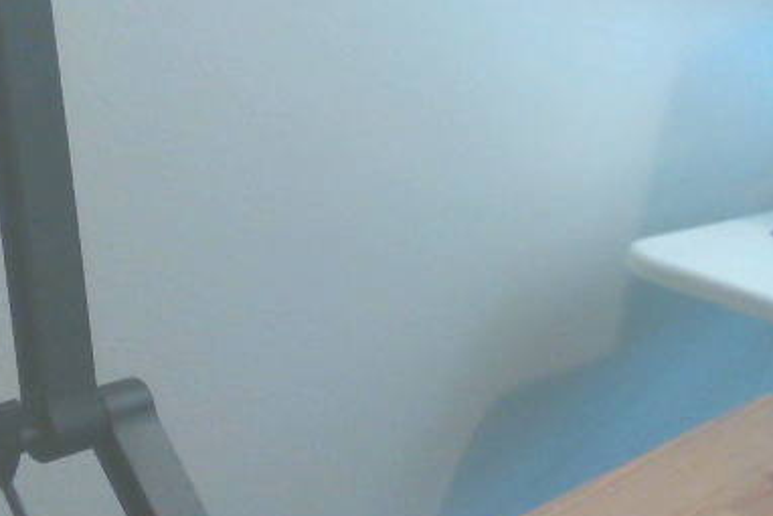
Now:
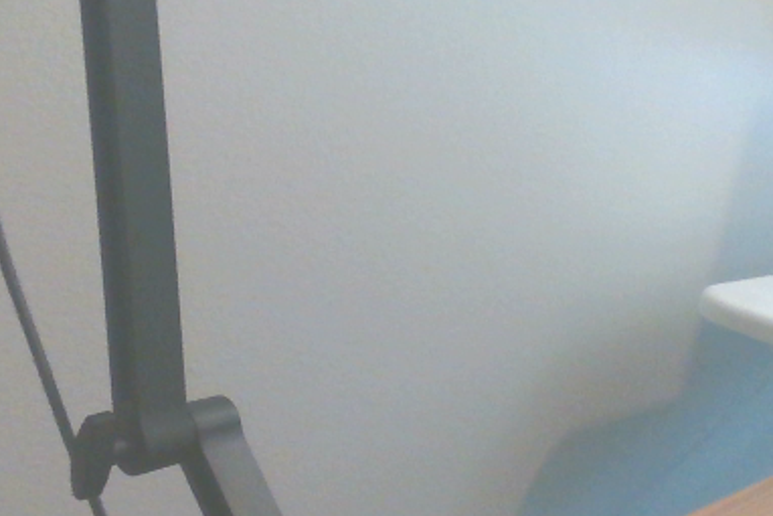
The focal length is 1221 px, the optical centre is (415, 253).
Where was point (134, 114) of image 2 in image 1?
[26, 98]
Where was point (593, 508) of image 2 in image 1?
[530, 461]
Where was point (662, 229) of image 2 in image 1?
[590, 184]
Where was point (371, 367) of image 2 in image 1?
[300, 333]
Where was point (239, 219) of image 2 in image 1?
[157, 192]
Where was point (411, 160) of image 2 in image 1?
[332, 126]
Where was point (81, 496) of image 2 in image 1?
out of view
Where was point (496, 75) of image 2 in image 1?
[416, 37]
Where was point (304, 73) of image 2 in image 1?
[217, 42]
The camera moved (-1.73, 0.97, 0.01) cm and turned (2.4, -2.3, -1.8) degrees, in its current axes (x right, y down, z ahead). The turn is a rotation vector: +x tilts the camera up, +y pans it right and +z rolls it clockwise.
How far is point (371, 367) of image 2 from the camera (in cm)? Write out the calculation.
Match in image 1: (300, 333)
Lens distortion: small
With the camera's turn undone = (300, 333) rotated by (-2.4, 2.3, 1.8) degrees = (346, 381)
Shift in x = 346 - 371 = -25 px
Pixels from centre = 346 - 415 = -69 px
Depth = (focal length · move right - pixels from centre · move ahead) / shift = (1221 · (-1.73) - (-69) · 0.01) / (-25) = (-2112.33 - (-0.69)) / (-25) = -2111.64 / (-25) = 84.5 cm
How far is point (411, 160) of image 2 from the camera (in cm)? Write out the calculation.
Match in image 1: (332, 126)
Lens distortion: small
With the camera's turn undone = (332, 126) rotated by (-2.4, 2.3, 1.8) degrees = (385, 176)
Shift in x = 385 - 411 = -26 px
Pixels from centre = 385 - 415 = -30 px
Depth = (focal length · move right - pixels from centre · move ahead) / shift = (1221 · (-1.73) - (-30) · 0.01) / (-26) = (-2112.33 - (-0.3)) / (-26) = -2112.03 / (-26) = 81.2 cm
